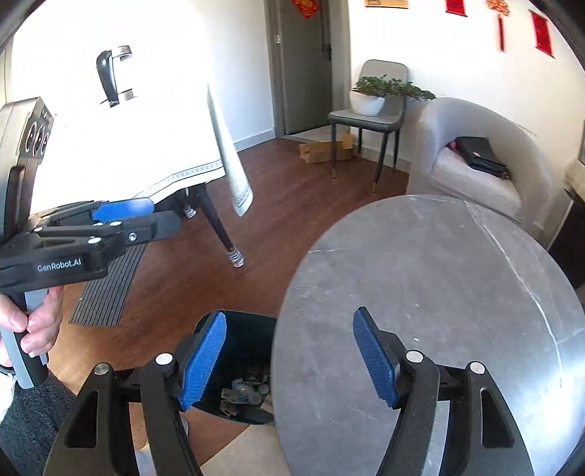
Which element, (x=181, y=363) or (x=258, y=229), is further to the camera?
(x=258, y=229)

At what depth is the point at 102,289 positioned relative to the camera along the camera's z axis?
85.2 cm

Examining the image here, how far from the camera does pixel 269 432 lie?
1.498 feet

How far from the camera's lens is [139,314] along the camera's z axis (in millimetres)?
761

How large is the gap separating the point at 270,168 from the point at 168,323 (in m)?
1.276

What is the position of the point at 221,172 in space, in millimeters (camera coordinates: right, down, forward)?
(-190, -178, 593)

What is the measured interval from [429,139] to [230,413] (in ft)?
3.880

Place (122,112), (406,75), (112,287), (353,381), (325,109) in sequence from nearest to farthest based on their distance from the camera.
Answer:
(353,381) → (122,112) → (112,287) → (406,75) → (325,109)

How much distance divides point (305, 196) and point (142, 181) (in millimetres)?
966

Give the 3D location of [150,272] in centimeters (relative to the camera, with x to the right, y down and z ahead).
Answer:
(-66.4, 15.3, 93.8)

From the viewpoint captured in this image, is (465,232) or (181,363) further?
(465,232)

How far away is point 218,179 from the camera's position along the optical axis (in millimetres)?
1596

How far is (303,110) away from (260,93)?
57.3 cm

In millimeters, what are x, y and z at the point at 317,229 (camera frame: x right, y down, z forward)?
(117, -42, 1100)

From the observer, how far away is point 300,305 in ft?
0.656

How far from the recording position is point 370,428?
0.114 metres

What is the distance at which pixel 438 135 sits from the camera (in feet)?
2.665

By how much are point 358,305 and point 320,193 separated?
1.202m

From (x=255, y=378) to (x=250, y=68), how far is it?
227.2 centimetres

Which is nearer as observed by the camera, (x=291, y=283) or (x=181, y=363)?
(x=181, y=363)

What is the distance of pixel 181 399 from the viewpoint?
0.181ft

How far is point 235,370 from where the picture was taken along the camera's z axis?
58.7 cm

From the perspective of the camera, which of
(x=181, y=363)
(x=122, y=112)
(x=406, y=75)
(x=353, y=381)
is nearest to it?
(x=181, y=363)
